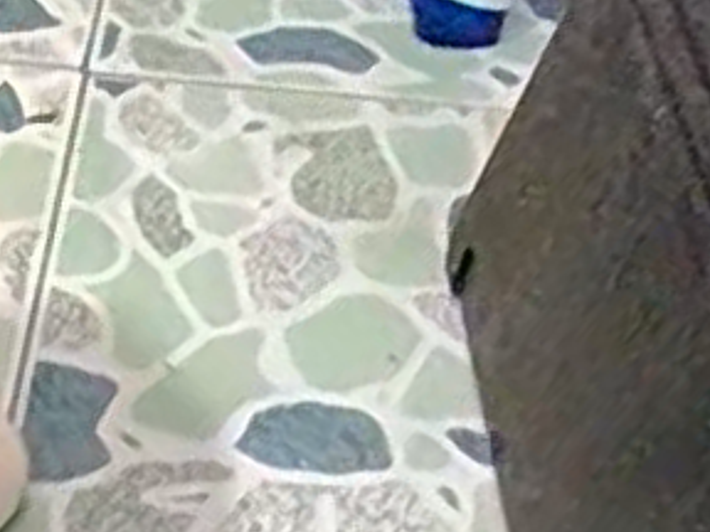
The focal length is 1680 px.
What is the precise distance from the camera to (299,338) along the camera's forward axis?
0.56 meters

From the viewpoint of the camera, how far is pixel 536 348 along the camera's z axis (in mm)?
522

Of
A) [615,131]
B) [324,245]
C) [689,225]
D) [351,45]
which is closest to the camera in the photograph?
[689,225]

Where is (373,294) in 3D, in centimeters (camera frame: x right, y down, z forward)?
(0.6, 1.0, 58.5)

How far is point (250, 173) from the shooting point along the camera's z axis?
0.62m

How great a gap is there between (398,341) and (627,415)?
121mm

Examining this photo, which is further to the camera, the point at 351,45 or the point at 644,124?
the point at 351,45

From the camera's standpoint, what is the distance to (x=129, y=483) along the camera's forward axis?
20.03 inches

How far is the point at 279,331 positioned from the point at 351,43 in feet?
0.56

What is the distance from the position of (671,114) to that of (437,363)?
0.467 feet

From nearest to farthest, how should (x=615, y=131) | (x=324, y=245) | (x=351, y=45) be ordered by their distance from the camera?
1. (x=615, y=131)
2. (x=324, y=245)
3. (x=351, y=45)

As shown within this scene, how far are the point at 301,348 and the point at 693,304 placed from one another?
165 mm

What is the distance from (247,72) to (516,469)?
221 millimetres

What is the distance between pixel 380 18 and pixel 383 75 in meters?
0.03

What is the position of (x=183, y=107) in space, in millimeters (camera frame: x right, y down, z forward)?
(-66, -61, 643)

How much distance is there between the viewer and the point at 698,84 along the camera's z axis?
17.41 inches

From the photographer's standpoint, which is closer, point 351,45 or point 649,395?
point 649,395

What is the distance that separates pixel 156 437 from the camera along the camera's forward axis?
0.52 meters

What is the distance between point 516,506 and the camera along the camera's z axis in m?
0.52

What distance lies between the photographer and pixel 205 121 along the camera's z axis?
0.64 metres

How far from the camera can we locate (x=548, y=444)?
509 mm

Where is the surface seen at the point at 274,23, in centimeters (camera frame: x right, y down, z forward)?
(-3.4, -10.1, 69.9)

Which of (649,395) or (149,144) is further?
(149,144)
